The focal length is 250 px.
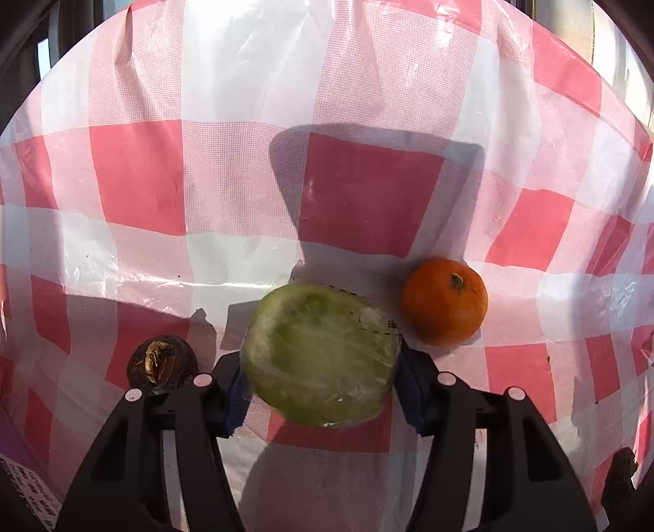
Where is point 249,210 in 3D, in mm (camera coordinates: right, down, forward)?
(-32, -25, 101)

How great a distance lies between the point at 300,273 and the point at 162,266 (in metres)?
0.075

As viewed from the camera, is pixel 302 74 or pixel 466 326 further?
pixel 466 326

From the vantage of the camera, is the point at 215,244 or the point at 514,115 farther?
the point at 215,244

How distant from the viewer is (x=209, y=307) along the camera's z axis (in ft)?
0.425

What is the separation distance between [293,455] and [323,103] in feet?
0.462

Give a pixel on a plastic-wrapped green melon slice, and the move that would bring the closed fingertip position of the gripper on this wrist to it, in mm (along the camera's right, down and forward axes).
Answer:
[322,356], offset (-1, -4, -45)

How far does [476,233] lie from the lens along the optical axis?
0.111 m

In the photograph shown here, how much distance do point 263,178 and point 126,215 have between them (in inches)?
2.94

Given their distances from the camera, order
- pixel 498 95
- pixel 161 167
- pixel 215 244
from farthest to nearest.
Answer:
pixel 215 244, pixel 161 167, pixel 498 95

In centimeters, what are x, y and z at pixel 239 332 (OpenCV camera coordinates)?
(-4.6, 3.4, 12.7)

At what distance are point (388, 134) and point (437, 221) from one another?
47 millimetres

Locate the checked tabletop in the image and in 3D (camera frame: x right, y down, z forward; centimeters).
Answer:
(142, 172), at (-7.9, -4.2, 8.1)

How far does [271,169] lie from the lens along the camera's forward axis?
0.088m

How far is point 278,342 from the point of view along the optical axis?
0.087 metres

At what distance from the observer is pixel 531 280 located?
127 mm

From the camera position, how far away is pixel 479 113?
0.227 ft

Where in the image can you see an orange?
(444,300)

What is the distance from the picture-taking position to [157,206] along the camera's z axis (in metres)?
0.094

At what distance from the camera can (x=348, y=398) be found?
0.078 metres
